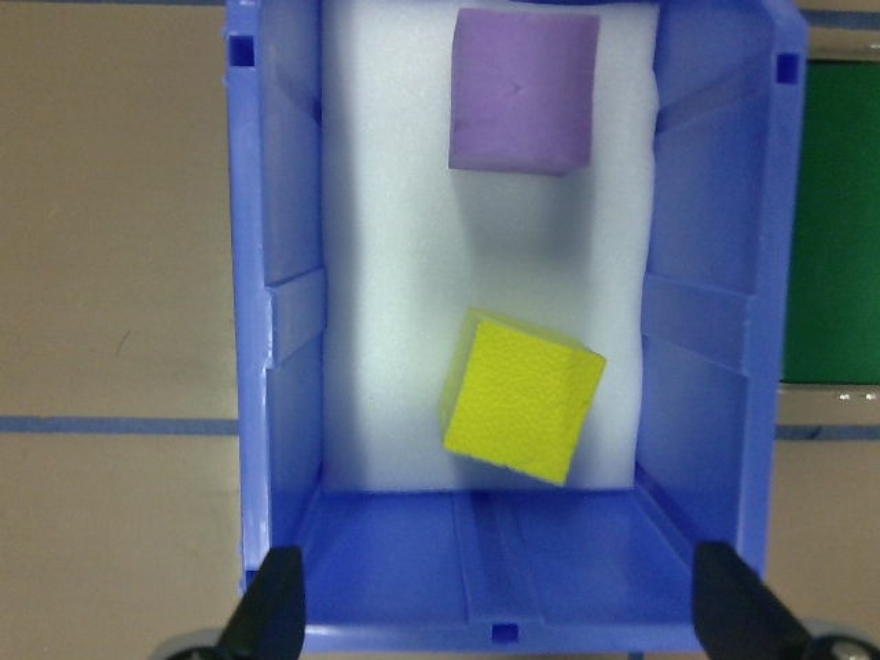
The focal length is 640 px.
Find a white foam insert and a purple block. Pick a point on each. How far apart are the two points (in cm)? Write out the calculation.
White foam insert: pixel (429, 241), depth ≈ 33.6 cm
Purple block: pixel (524, 65), depth ≈ 26.7 cm
Offset across the image ≈ 7.7 cm
Depth offset = 33.6 - 26.7 = 6.9 cm
Straight-line distance = sqrt(offset across the image^2 + depth offset^2) = sqrt(7.7^2 + 6.9^2) = 10.3 cm
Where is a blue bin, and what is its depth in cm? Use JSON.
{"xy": [560, 571], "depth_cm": 28.3}
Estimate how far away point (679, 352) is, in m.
0.299
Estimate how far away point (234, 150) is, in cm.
22.7
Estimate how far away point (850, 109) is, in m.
0.295
